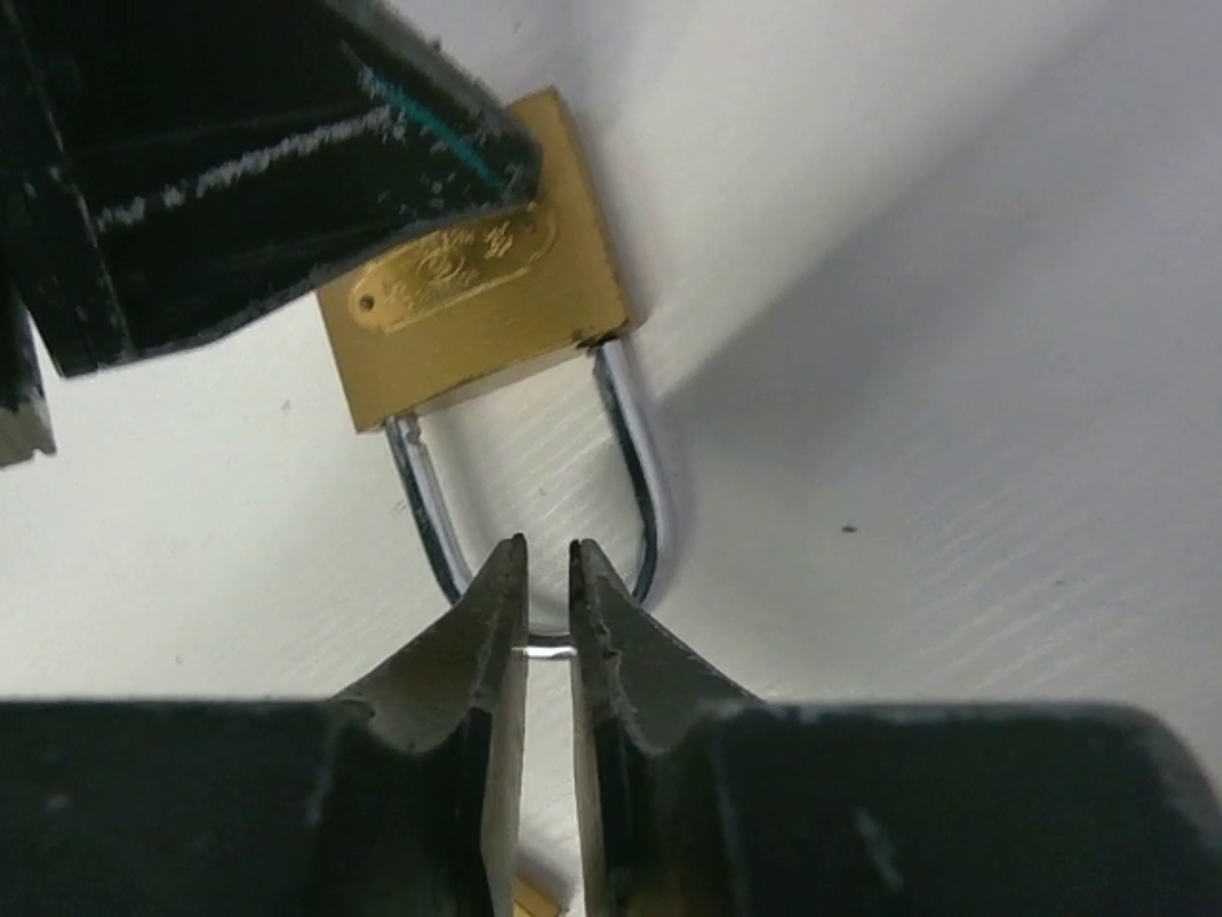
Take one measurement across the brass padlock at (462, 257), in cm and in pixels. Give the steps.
Physical size ≈ 6.3 cm
Edge pixels: (323, 312), (597, 205)
Size in the image = √((597 − 323)² + (312 − 205)²) = 294 px
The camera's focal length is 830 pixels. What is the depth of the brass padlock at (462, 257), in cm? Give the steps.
Depth = focal length × physical size / size in the image = 830 × 6.3 / 294 = 17.8 cm
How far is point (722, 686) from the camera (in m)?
0.084
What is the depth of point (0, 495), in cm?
27.8
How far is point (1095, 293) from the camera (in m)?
0.132
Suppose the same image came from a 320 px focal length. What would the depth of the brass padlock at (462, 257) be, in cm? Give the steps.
Depth = focal length × physical size / size in the image = 320 × 6.3 / 294 = 6.9 cm
